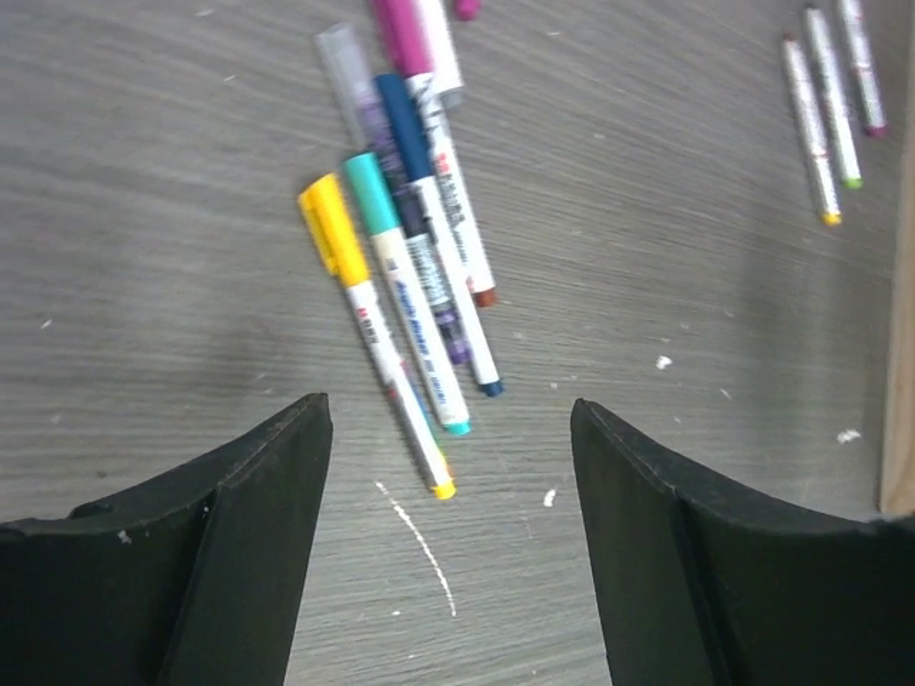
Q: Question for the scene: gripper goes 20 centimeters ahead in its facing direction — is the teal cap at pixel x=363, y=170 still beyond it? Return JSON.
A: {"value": false}
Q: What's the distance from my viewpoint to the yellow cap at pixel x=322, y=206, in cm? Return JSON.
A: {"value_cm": 20.7}
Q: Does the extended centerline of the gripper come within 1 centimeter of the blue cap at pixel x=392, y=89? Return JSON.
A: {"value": false}
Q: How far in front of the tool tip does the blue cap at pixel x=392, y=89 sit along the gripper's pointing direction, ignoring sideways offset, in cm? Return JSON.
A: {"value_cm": 13.4}
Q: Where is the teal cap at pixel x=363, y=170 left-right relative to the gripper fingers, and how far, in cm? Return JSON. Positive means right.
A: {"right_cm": -3.4}
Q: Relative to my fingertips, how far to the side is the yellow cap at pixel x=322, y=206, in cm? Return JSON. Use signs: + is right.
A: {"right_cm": -4.8}
